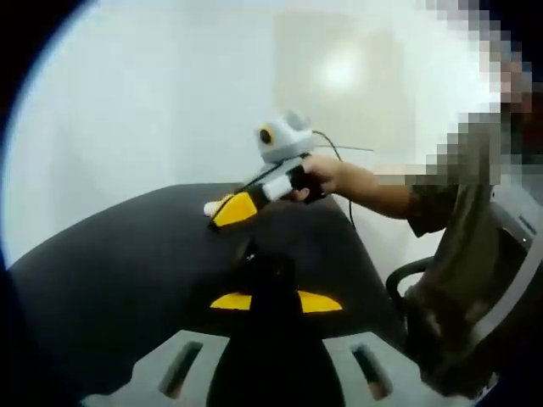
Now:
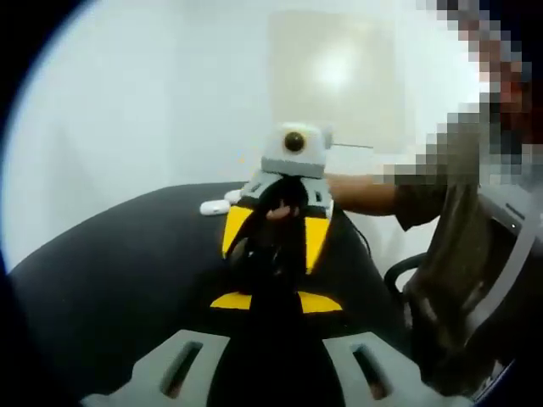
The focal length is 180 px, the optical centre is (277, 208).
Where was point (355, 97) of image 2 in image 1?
[358, 99]
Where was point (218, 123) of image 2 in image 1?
[221, 123]
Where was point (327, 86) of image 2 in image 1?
[331, 87]
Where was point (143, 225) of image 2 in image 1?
[143, 224]
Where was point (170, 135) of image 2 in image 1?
[173, 135]
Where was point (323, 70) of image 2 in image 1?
[326, 72]
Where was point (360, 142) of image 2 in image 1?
[362, 144]
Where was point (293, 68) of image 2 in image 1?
[297, 69]
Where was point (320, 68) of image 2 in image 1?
[323, 69]
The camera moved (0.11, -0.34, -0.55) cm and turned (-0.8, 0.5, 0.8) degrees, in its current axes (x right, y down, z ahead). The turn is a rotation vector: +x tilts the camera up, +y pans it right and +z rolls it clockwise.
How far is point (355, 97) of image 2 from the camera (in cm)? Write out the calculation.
In image 1: (358, 99)
Lens distortion: too large to triangulate
Estimated depth ≈ 57.5 cm
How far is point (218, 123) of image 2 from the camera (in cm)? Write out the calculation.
In image 1: (221, 123)
Lens distortion: too large to triangulate
Estimated depth ≈ 67.3 cm
